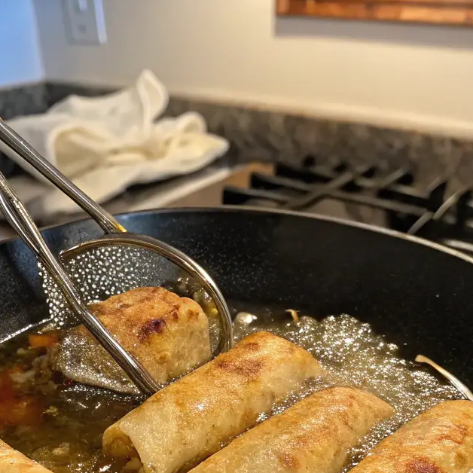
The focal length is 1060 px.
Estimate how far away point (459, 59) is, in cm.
70.2
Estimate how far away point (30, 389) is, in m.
0.52
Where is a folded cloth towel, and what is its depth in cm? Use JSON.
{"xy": [117, 141], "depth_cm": 78.8}
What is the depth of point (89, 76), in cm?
96.1
